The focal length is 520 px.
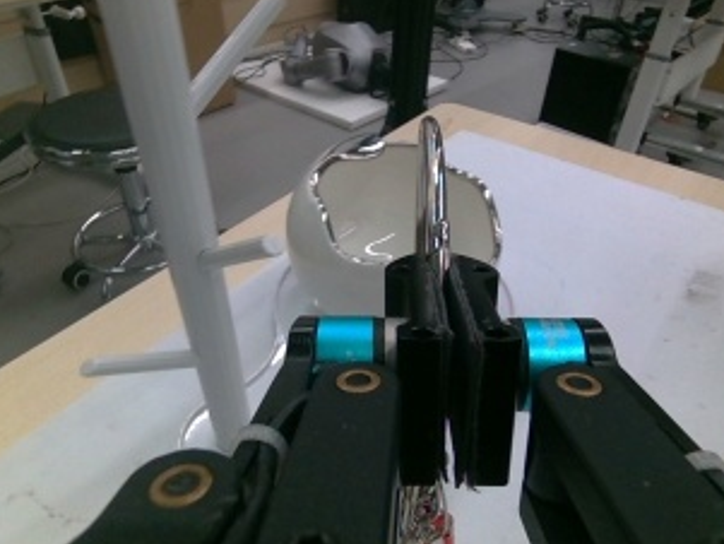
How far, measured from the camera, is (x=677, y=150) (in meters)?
2.00

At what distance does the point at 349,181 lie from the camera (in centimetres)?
33.4

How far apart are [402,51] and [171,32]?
1335 millimetres

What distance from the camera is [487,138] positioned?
2.008 ft

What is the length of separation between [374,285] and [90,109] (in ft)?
3.48

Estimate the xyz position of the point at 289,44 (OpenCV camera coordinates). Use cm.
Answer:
(-35.5, -113.3, 261.6)

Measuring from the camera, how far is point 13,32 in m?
1.52

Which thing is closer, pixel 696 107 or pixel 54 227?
pixel 54 227

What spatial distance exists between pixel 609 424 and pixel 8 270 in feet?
5.43

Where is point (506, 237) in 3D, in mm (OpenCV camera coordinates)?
(128, -31, 456)

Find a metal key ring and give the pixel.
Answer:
(431, 191)

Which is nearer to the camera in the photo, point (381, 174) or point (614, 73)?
point (381, 174)

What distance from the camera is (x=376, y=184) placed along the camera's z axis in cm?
35.7

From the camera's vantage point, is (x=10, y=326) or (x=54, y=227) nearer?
(x=10, y=326)

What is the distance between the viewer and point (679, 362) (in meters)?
0.35

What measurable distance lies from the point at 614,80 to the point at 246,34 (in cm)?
210.4

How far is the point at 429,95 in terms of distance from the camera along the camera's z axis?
8.235 feet

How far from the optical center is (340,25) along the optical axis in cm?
233.3
